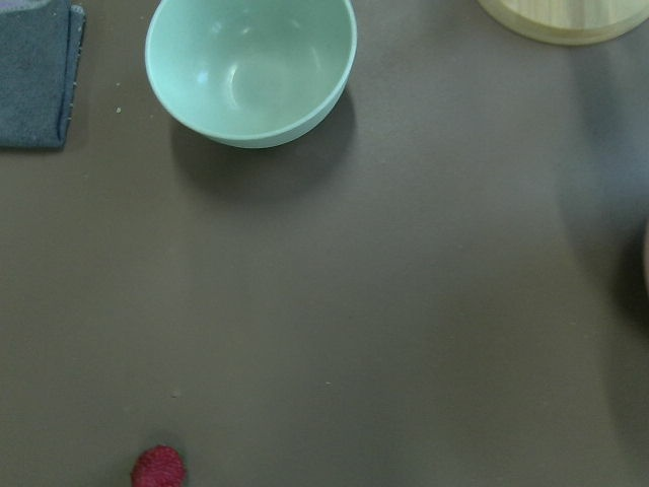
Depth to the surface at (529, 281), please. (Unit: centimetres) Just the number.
29.8
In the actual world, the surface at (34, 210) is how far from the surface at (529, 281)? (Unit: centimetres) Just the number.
34.4
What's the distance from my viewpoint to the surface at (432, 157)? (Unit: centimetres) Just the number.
32.0
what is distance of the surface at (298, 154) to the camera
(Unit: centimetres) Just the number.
32.8
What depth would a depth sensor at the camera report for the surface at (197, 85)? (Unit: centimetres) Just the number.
31.8
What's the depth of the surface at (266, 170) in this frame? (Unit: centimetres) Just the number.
32.8
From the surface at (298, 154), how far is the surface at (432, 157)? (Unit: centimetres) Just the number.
9.2
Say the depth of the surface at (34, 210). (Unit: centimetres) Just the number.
33.7
